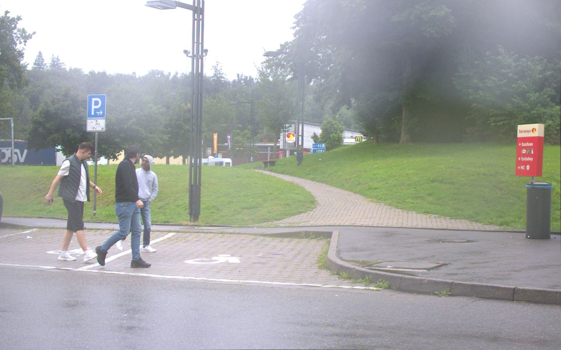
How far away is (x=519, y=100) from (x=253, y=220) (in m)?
20.9

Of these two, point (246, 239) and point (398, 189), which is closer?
point (246, 239)

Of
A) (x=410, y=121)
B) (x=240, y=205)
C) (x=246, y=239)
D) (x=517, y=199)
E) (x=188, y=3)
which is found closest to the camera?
(x=246, y=239)

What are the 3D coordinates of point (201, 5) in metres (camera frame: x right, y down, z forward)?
(-1.78, -3.80, 23.04)

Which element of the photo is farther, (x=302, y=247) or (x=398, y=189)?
(x=398, y=189)

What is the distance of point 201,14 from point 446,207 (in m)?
7.32

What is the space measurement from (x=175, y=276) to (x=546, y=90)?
3121cm

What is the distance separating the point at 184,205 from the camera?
86.1 feet

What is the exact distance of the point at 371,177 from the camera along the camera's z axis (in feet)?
112

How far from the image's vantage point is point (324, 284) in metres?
12.7

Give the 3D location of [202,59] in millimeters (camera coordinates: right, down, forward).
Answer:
(-1775, -2585, 23214)

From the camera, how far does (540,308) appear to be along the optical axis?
1038 centimetres

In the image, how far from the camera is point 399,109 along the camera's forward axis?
49443mm

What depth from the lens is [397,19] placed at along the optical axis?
4567 centimetres

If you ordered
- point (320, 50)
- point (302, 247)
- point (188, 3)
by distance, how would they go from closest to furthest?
point (302, 247) → point (188, 3) → point (320, 50)

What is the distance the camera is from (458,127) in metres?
49.7

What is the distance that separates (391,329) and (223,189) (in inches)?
717

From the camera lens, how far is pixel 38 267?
592 inches

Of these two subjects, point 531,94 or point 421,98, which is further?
point 421,98

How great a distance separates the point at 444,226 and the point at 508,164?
12791mm

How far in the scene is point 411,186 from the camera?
96.1 ft

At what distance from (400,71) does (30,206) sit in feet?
81.5

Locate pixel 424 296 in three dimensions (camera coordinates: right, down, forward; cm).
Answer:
(168, 144, 1157)
